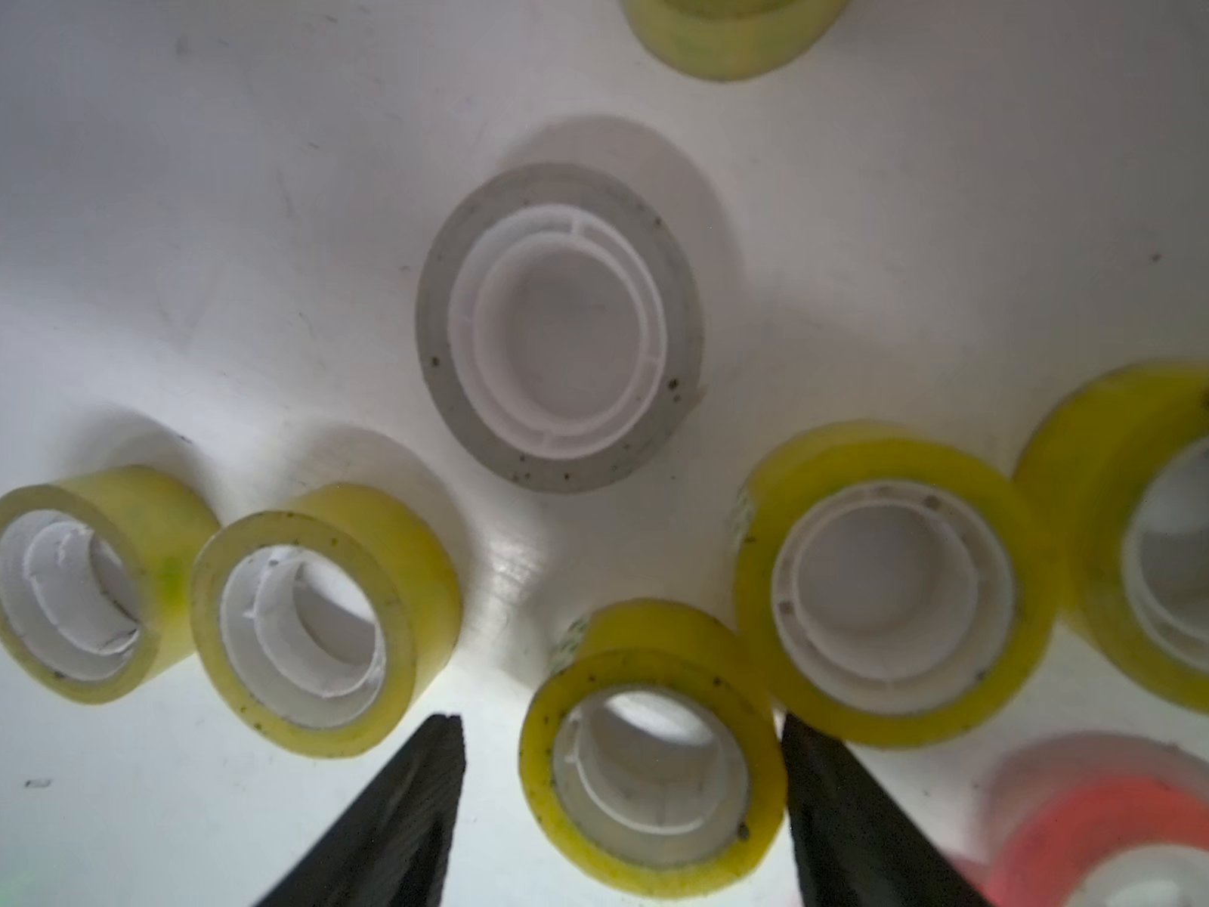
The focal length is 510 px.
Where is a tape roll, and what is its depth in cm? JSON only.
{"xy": [653, 776], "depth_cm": 10.8}
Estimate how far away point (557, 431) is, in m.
0.091
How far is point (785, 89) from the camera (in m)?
0.081
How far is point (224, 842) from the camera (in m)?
0.131
